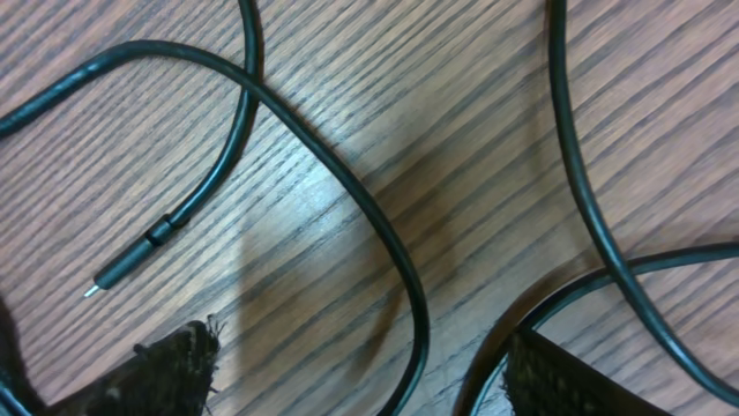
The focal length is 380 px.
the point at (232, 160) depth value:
5 in
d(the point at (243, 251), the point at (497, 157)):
4 in
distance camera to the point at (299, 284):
5 in
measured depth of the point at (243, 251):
5 in
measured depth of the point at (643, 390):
5 in
